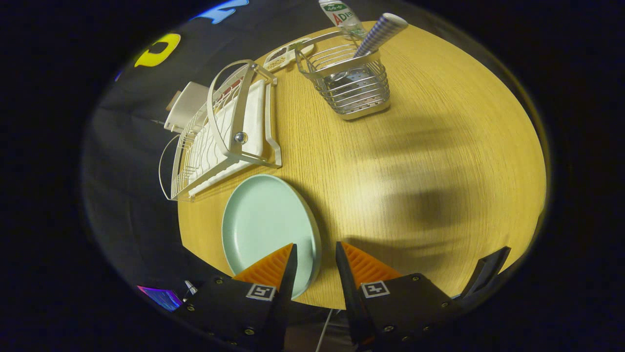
the plate @ (261, 222) distance from lens: 21.2 centimeters
the round wooden desk @ (439, 161) depth (from camera): 12.2 centimeters
the plate @ (261, 222) → pixel (232, 217) length: 7.0 centimeters
depth to pixel (271, 158): 23.0 centimeters
depth difference (pixel (334, 247) farther than pixel (269, 278)): 7.8 centimeters
distance camera to pixel (354, 143): 17.2 centimeters
depth to pixel (232, 217): 23.8 centimeters
pixel (219, 193) distance to camera: 29.3 centimeters
